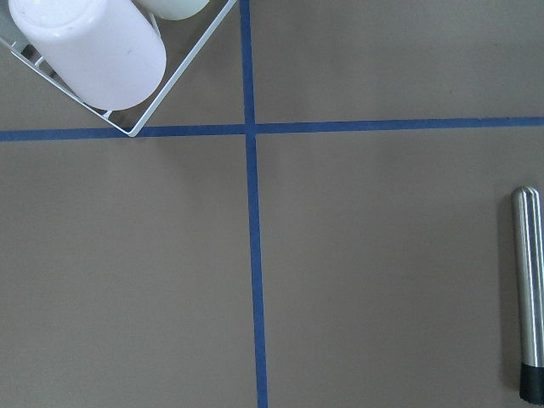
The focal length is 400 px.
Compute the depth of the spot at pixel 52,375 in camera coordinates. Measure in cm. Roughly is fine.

Approx. 36 cm.

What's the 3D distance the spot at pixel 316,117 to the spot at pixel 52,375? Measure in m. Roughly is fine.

Approx. 0.35 m.

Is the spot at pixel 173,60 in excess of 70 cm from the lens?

No.

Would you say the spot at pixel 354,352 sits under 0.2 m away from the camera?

No.

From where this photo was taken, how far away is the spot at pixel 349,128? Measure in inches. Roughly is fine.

Approx. 15 in.

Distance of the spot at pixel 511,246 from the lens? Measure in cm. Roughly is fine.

Approx. 40 cm.

